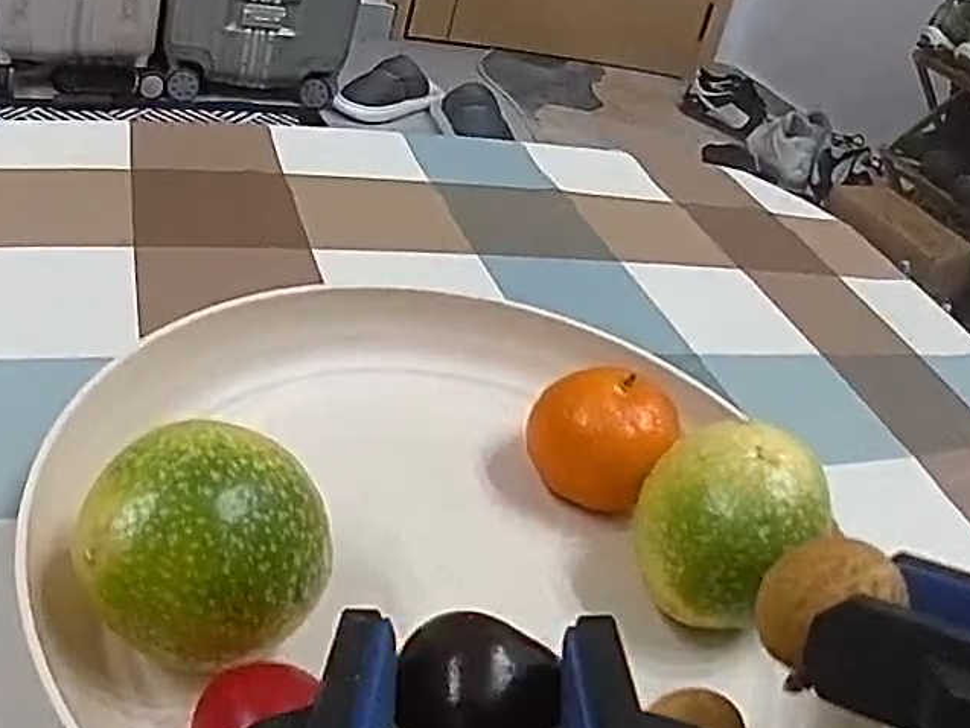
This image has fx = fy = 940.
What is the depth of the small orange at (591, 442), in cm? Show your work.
Actual size ≈ 4.7 cm
Edge pixels: (556, 498), (640, 367)
Size in the image = √((640 − 556)² + (498 − 367)²) = 156 px
Depth = focal length × actual size ÷ size in the image = 940 × 4.7 ÷ 156 = 28.3 cm
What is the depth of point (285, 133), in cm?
47.5
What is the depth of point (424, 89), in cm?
182.6
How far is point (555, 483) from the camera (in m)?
0.28
